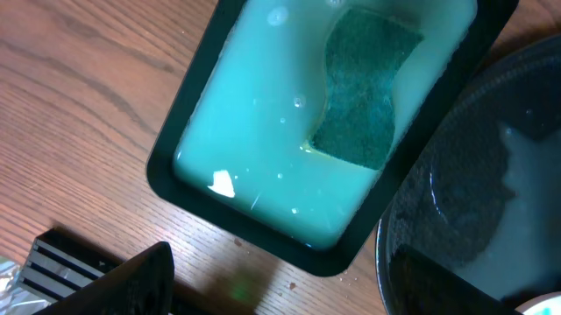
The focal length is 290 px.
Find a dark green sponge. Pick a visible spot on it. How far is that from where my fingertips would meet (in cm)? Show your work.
Where the fingertips would meet: pixel (279, 258), depth ≈ 9.5 cm
Dark green sponge: pixel (364, 87), depth ≈ 20.6 cm
Forward = object depth - fingertip depth = 20.6 - 9.5 = 11.1 cm
Right of the fingertips ≈ 6.0 cm
Down from the fingertips ≈ -8.5 cm
Straight-line distance = √(forward² + right² + down²) = √(11.1² + 6.0² + (-8.5)²) = 15.2 cm
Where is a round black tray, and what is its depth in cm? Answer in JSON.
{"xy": [438, 192], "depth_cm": 25.6}
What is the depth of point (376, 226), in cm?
26.7
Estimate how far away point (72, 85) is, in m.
0.254
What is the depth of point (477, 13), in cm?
22.8
